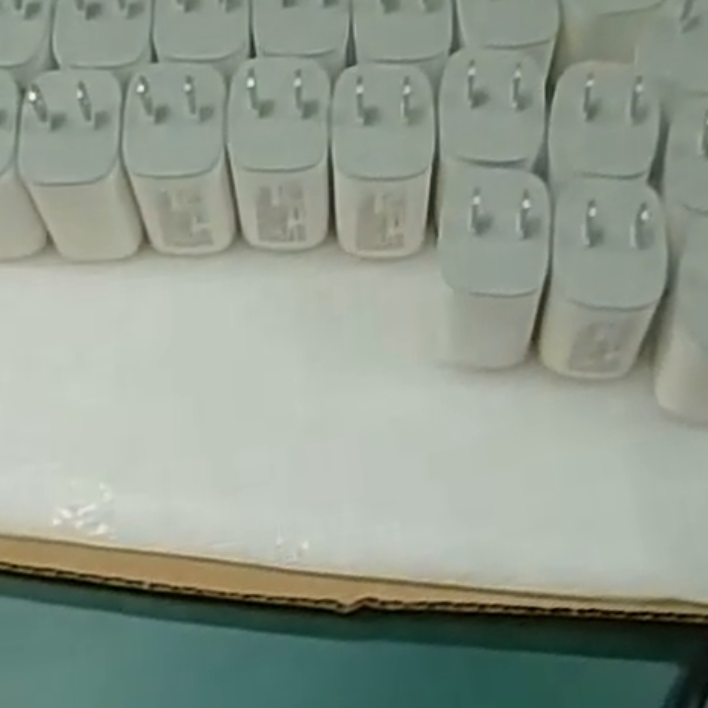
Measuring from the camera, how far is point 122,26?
0.349m

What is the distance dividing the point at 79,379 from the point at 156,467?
0.038 m

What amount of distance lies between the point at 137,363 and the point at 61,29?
0.103 meters

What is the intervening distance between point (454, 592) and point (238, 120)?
14.3cm

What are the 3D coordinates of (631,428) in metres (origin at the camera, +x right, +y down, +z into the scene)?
(0.079, 0.021, 0.342)

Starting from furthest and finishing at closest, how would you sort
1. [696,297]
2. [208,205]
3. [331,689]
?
1. [331,689]
2. [208,205]
3. [696,297]

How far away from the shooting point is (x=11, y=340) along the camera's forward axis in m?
0.353

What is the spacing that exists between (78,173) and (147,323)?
0.051 m

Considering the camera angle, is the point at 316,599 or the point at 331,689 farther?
the point at 331,689

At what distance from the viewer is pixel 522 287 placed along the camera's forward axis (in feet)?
1.027

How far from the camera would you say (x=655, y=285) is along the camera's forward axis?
0.309 meters

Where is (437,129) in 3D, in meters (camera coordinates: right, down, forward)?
(0.024, -0.064, 0.333)

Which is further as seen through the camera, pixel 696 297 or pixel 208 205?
pixel 208 205

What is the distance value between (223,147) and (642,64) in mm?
124

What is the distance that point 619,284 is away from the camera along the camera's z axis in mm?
310

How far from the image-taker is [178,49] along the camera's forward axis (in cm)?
34.6

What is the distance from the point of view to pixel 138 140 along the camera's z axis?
0.332m

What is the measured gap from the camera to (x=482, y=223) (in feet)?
1.040

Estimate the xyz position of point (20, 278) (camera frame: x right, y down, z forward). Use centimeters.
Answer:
(-10.4, -2.4, 36.3)

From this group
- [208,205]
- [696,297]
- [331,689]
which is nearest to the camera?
[696,297]

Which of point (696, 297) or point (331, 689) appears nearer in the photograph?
point (696, 297)

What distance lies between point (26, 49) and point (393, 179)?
117 mm

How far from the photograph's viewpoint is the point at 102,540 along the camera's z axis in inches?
12.86
